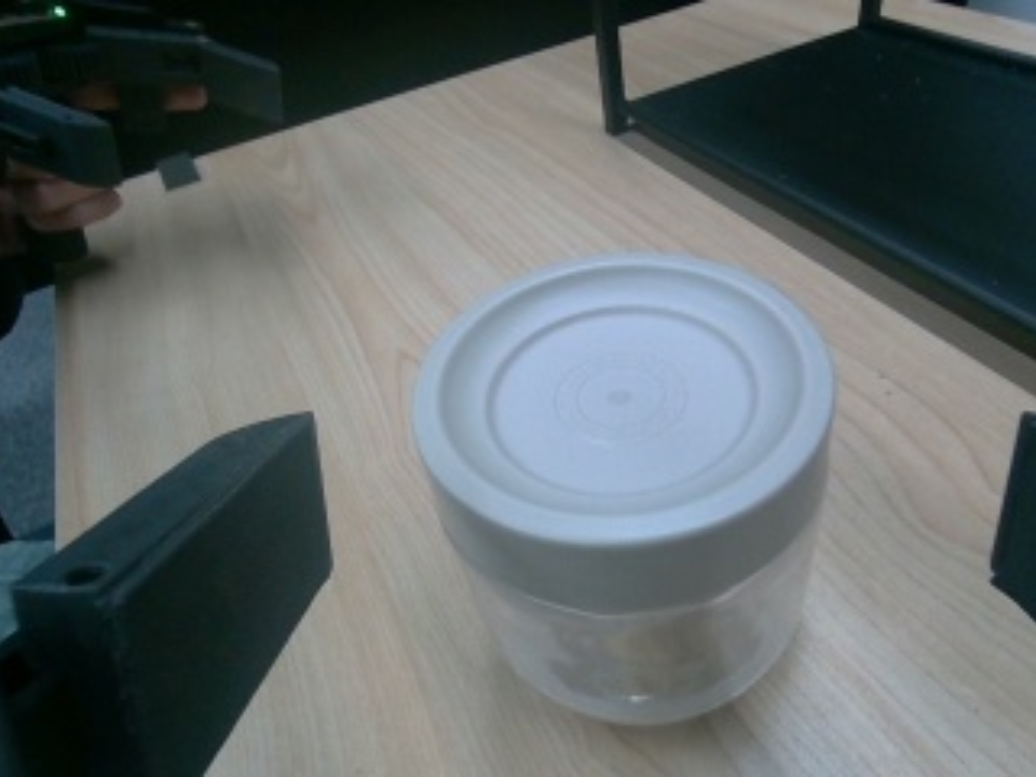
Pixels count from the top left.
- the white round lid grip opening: 2.8 inches
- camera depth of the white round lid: 5.3 inches
